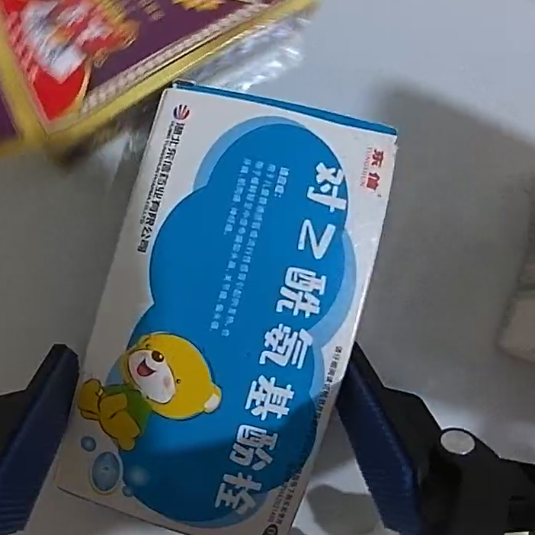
Q1. Please report the distance between the lens and the cardboard box at 214,363.
A1. 9.8 cm

Q2. Am I right that the cardboard box at 214,363 is wider than 2 cm?
A2. Yes

